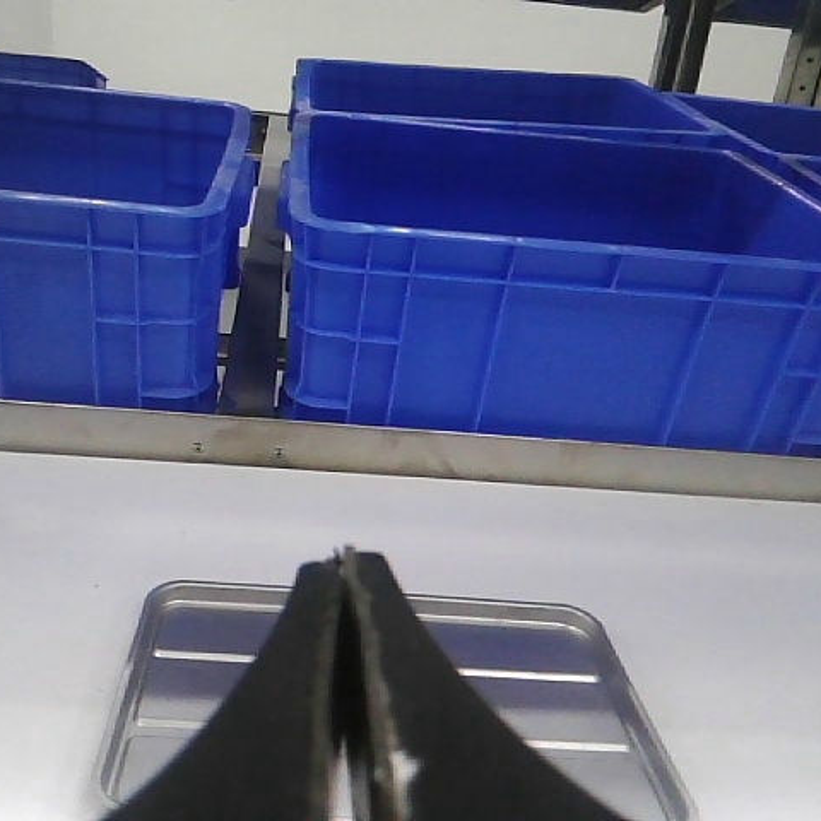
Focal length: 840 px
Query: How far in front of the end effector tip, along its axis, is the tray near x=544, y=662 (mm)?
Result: 256 mm
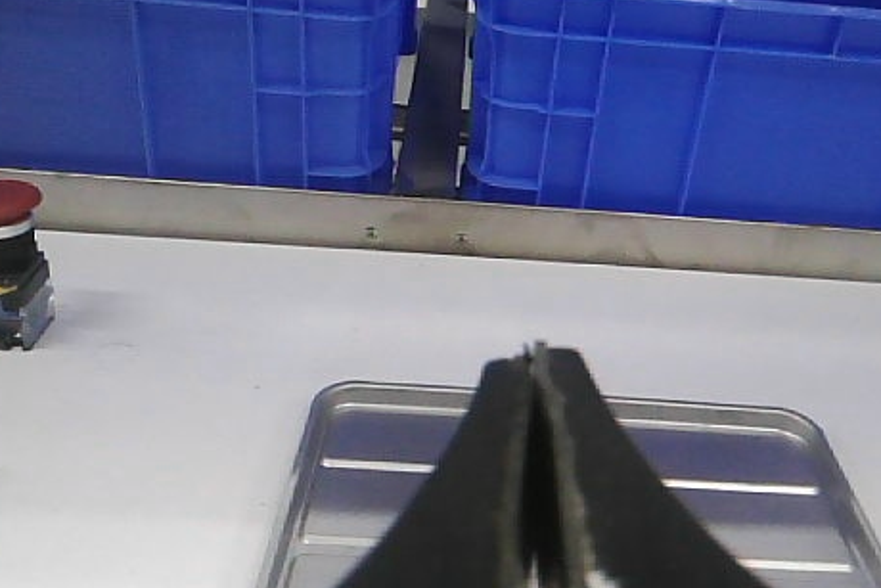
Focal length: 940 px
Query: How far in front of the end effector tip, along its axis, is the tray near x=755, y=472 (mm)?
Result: 257 mm
